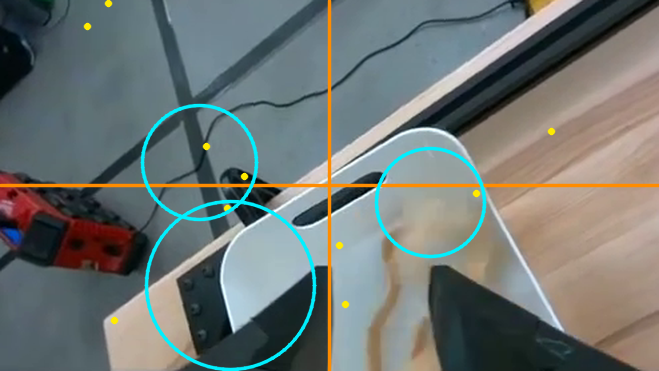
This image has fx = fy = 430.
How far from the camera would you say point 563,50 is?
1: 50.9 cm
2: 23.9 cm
2
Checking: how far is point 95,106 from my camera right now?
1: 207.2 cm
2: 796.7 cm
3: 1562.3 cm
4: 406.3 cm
1
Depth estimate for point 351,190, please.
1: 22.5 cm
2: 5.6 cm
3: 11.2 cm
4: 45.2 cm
1
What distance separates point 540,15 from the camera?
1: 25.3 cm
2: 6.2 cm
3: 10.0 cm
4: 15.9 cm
1
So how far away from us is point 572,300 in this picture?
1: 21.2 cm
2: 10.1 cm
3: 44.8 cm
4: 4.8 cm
1
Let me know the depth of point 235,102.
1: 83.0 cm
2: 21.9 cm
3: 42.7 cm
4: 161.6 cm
4
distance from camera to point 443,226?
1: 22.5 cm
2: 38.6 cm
1
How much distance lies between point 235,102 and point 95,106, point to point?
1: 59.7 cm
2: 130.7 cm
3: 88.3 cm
3
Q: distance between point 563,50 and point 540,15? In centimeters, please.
2.9 cm
